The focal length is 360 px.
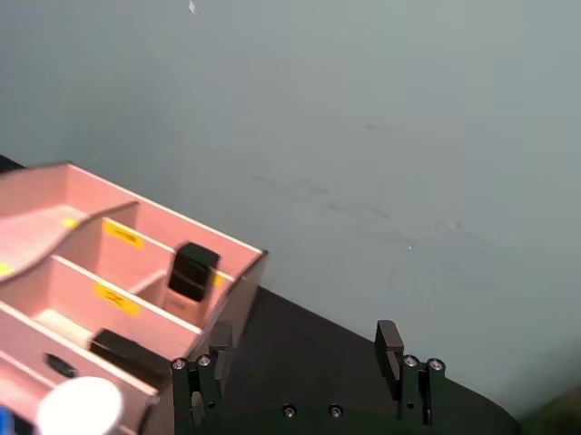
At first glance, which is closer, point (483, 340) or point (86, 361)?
point (86, 361)

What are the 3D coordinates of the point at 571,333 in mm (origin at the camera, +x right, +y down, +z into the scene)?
(365, 150, 457)

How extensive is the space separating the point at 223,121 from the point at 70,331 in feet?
1.131

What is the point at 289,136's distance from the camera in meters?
0.512

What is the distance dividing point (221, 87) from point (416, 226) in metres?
0.343

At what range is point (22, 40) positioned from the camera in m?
0.629

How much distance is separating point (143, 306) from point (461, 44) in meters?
0.440

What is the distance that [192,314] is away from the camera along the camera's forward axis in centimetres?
33.0

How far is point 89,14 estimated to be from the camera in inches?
22.39

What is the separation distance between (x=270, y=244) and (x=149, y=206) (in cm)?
21.2

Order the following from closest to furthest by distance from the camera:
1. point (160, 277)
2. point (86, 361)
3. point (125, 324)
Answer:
point (86, 361) < point (125, 324) < point (160, 277)

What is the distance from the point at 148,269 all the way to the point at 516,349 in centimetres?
48.9

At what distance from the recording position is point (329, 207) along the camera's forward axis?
1.707 ft

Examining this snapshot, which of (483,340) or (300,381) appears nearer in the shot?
(300,381)

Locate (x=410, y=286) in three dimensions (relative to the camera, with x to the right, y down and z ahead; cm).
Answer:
(17.5, 9.9, 51.0)

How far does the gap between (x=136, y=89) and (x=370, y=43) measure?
1.226 feet

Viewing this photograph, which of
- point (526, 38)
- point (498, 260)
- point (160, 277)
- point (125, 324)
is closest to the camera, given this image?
point (125, 324)

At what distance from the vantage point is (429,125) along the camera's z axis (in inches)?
17.55

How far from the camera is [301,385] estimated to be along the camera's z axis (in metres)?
0.413

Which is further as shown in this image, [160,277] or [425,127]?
[425,127]

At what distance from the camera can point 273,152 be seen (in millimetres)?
527

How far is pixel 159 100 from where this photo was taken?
56.8 cm

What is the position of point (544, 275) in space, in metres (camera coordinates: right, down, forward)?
(0.324, 0.074, 0.448)
